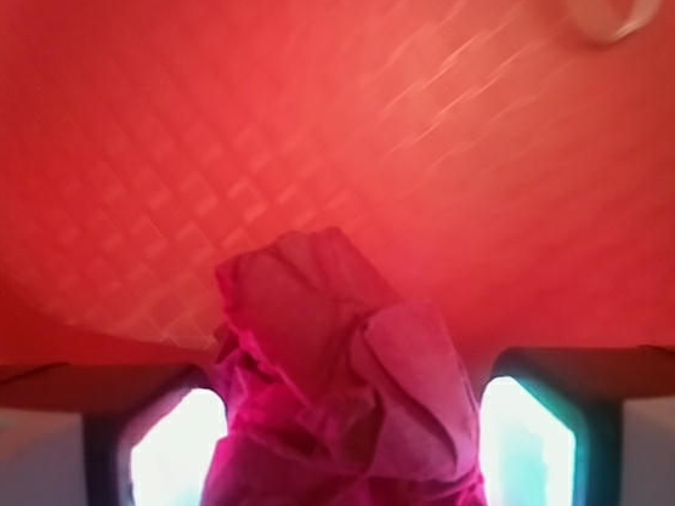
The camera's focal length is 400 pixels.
point (503, 174) to point (548, 294) dist (mm): 34
camera depth of point (503, 174) (mm): 100
point (548, 294) camera depth (mm): 104
point (595, 84) camera range (mm): 96
straight-line distance point (595, 84) to point (562, 112) (mm): 11
